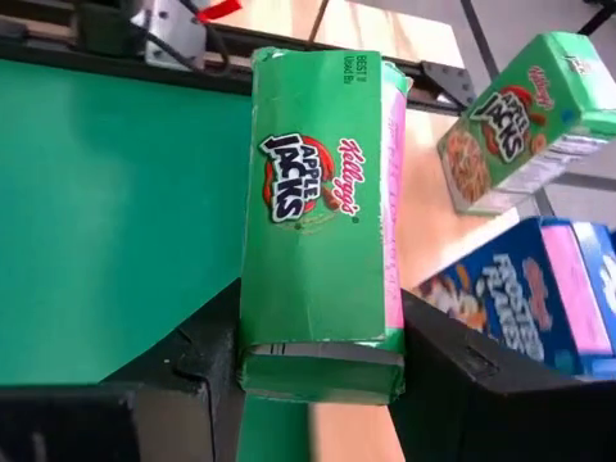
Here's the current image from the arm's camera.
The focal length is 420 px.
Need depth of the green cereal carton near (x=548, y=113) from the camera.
Maybe 258 mm.
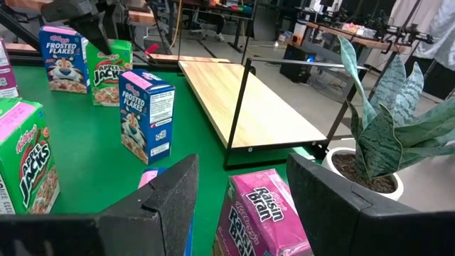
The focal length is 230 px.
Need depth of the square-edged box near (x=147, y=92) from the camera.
Maybe 285 mm.
